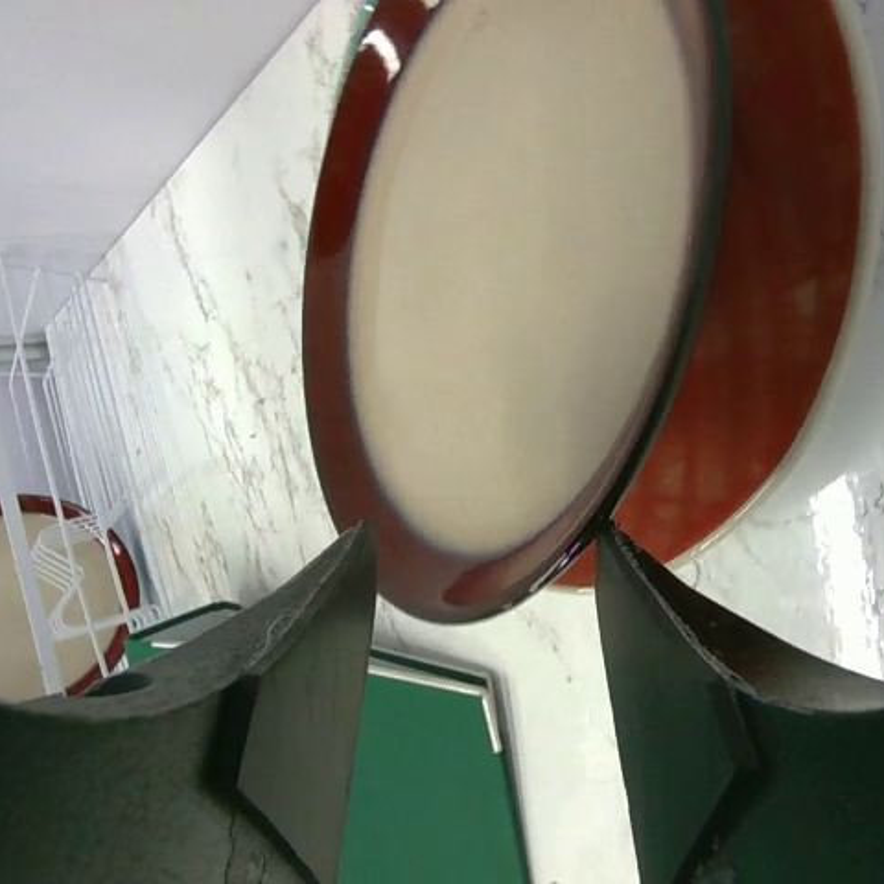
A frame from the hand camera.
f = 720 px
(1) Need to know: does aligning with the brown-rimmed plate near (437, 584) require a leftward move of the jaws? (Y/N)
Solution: Y
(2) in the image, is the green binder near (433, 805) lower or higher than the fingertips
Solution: The green binder near (433, 805) is lower in the image.
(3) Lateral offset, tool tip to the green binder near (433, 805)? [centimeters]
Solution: Just about 2.5 cm left.
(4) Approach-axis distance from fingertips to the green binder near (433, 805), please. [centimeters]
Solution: I'd say 0.6 cm.
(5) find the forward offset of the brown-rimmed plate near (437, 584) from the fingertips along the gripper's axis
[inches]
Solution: 1.1 in or so.
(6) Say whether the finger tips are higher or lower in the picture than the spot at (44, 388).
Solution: In the picture, the finger tips appear lower than the spot at (44, 388).
